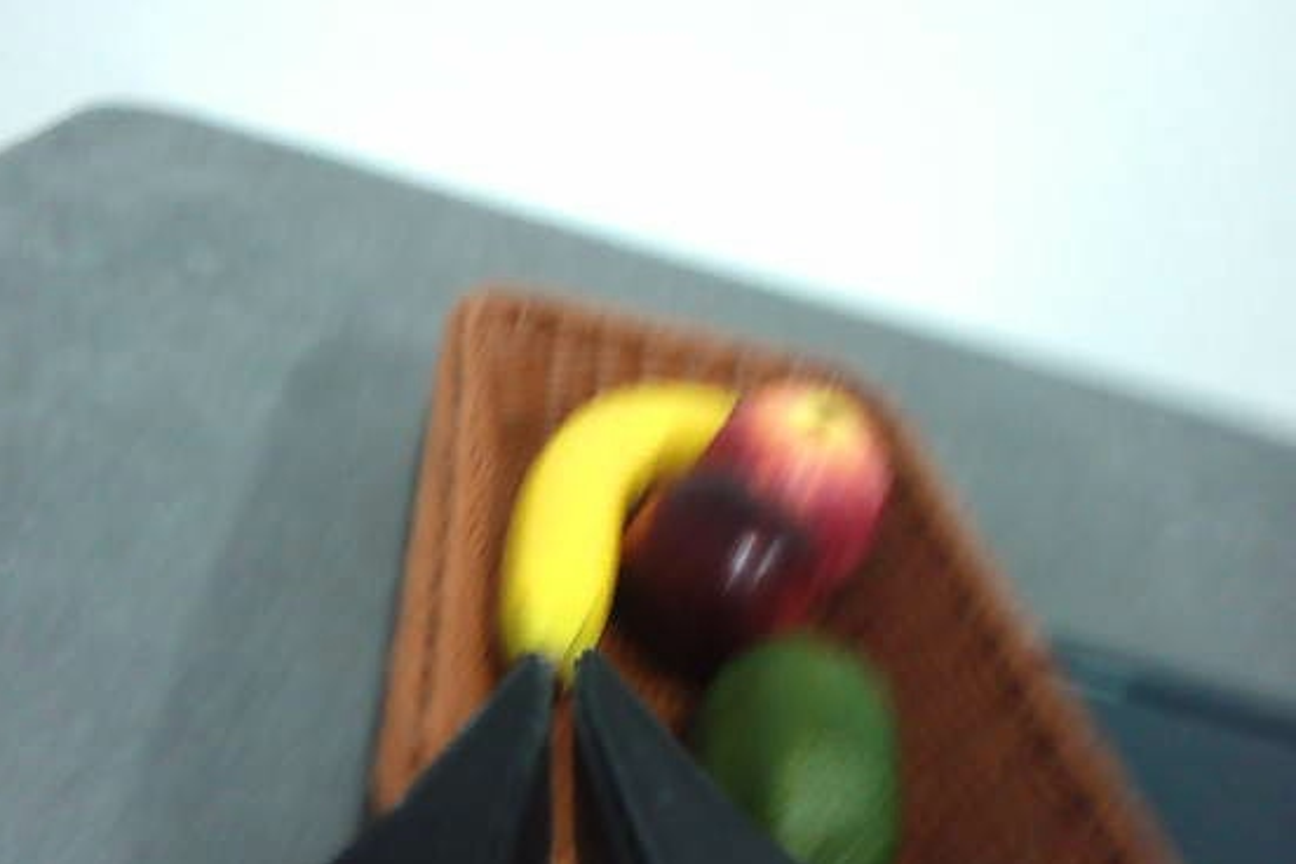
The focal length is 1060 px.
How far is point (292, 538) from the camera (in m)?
0.377
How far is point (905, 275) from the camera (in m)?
0.768
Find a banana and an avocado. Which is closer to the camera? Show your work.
Banana: at (581, 513), depth ~ 35.0 cm
Avocado: at (808, 757), depth ~ 26.5 cm
Compare the depths: 26.5 < 35.0
Closer to the camera: avocado
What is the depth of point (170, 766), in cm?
28.2
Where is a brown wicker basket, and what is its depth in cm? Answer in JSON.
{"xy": [1038, 801], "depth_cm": 29.5}
